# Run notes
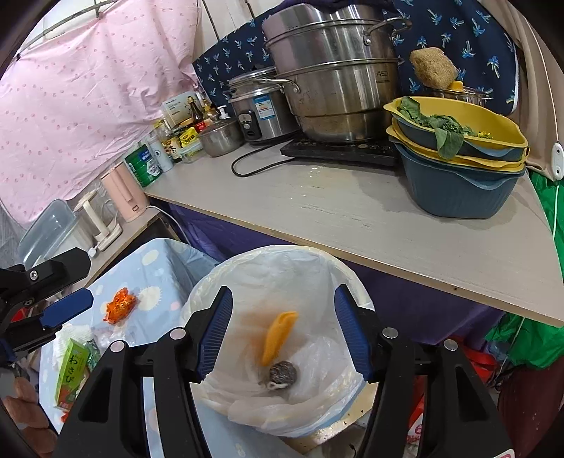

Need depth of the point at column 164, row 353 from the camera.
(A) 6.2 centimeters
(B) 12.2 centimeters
A
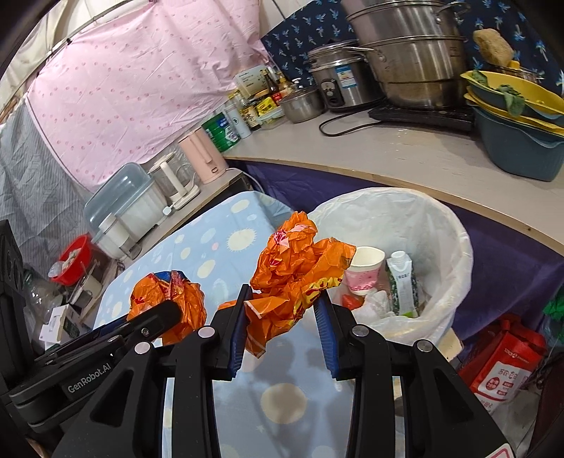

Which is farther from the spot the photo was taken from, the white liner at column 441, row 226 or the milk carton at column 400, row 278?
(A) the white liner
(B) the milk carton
B
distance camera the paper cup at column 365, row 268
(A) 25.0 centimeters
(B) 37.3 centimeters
B
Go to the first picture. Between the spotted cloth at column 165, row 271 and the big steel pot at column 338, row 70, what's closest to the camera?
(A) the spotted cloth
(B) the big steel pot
B
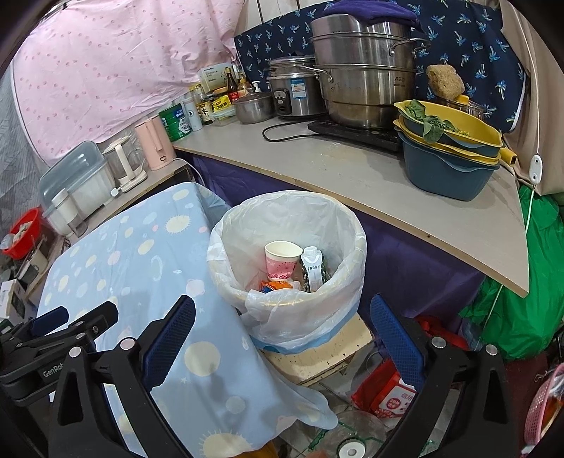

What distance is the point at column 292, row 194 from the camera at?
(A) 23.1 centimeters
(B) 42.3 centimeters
B
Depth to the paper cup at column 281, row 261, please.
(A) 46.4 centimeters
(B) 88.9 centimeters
A
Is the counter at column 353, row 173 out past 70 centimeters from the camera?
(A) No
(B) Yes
A
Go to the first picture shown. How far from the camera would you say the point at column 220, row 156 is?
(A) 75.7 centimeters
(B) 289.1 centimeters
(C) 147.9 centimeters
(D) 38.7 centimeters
A
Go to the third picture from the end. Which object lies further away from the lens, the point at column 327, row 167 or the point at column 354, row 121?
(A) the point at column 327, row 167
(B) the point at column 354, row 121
A
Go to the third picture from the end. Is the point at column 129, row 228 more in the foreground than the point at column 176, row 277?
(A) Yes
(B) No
B
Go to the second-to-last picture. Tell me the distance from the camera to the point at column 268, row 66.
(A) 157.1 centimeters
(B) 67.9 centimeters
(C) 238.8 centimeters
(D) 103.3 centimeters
D
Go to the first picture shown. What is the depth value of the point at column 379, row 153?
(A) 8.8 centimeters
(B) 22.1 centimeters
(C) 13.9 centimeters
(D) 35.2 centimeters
D
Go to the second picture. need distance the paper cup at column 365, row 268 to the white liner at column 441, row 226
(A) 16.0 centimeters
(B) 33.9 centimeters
A
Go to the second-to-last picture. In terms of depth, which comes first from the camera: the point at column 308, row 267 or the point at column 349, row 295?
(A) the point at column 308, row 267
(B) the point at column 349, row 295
A
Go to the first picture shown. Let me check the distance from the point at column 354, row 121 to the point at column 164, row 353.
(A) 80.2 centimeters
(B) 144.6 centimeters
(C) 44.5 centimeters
C
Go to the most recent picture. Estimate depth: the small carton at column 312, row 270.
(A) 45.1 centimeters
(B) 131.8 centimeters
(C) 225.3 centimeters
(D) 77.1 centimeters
A
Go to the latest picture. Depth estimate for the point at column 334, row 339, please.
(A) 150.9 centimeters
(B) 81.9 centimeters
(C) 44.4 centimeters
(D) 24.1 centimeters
C
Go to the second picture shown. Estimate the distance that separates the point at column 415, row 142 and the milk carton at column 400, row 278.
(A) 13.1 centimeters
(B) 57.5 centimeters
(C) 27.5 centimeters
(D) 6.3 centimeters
C
